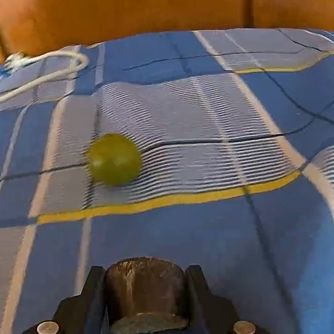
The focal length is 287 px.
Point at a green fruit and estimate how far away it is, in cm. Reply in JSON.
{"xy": [115, 165], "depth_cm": 16.2}
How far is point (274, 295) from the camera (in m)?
0.105
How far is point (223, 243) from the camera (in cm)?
13.5
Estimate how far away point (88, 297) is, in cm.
9.5
